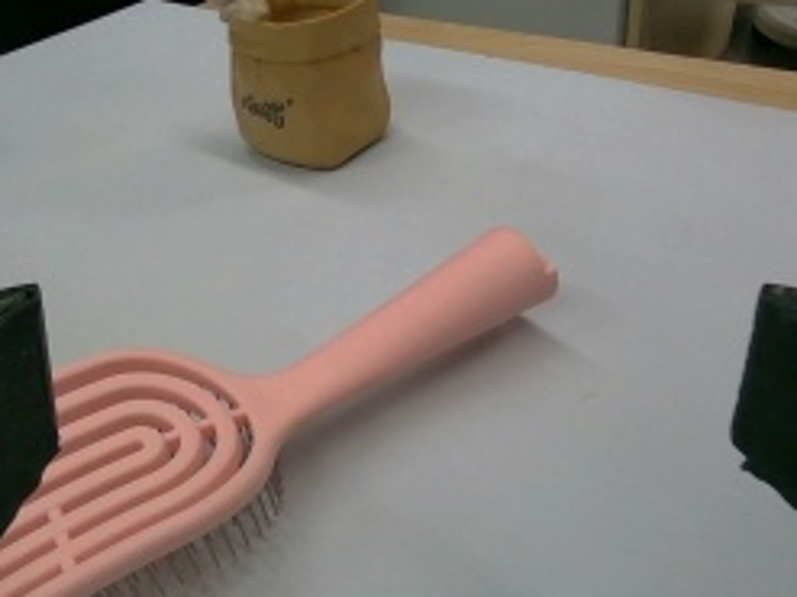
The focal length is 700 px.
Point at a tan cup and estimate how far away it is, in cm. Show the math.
Pixel: (308, 79)
Edges: (235, 77), (383, 69)
Apparent size = sqrt((383 - 235)^2 + (77 - 69)^2) = 148 px
Actual size ≈ 7.4 cm
Distance = focal length * actual size / apparent size = 700 * 7.4 / 148 = 35.0 cm
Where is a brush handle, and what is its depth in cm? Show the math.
Pixel: (498, 279)
Edges: (268, 404), (536, 255)
Apparent size = sqrt((536 - 268)^2 + (404 - 255)^2) = 307 px
Actual size ≈ 9.6 cm
Distance = focal length * actual size / apparent size = 700 * 9.6 / 307 = 21.9 cm
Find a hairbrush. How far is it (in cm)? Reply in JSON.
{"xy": [175, 427], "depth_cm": 18.7}
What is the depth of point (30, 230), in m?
0.356
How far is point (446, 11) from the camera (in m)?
1.596
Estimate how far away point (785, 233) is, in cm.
26.2
